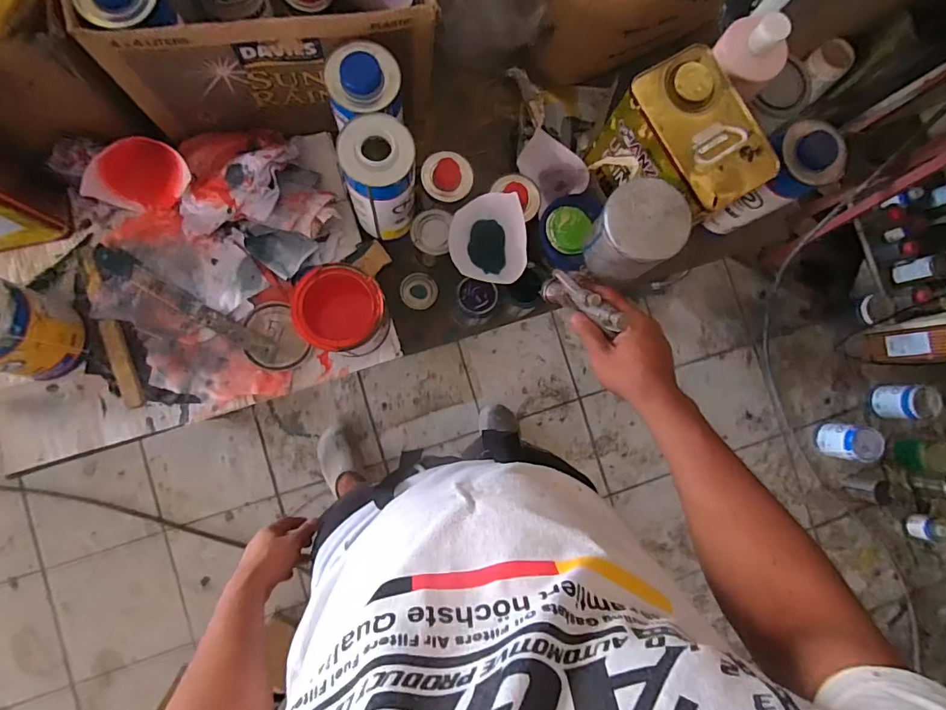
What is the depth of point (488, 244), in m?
0.608
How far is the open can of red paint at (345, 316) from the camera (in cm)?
61.6
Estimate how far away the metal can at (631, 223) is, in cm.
46.4
